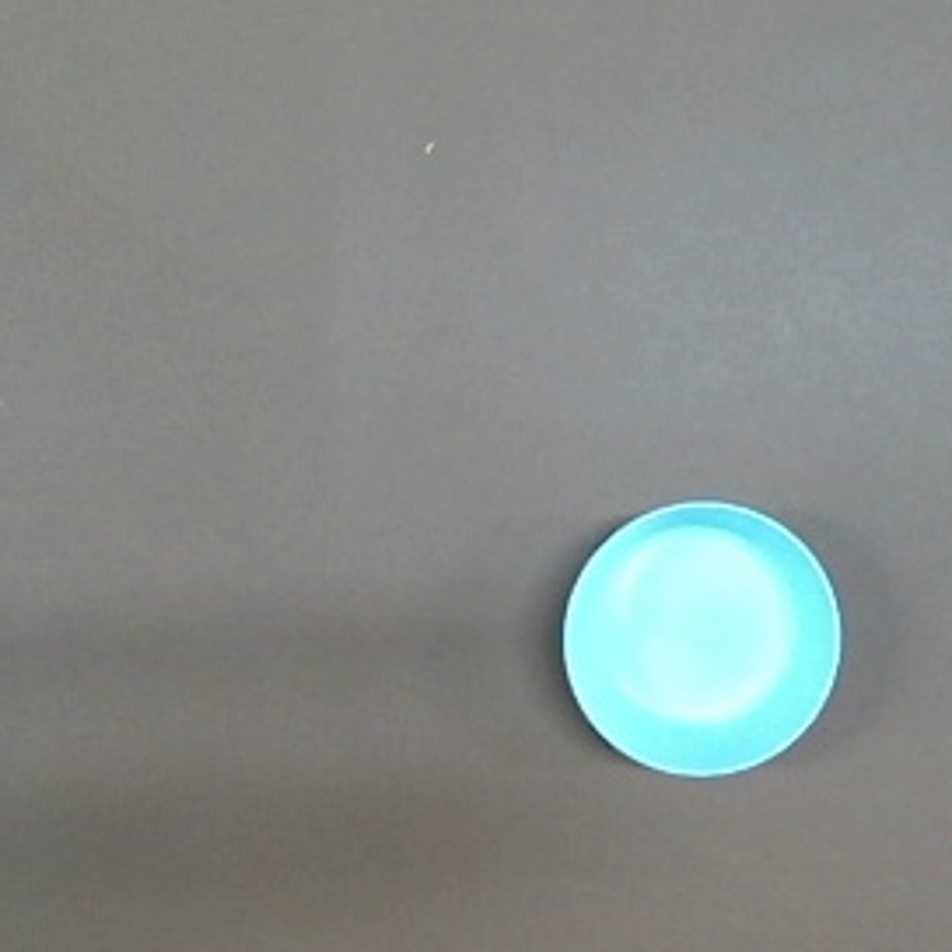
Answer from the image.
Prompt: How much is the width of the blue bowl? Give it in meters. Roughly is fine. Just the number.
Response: 0.12

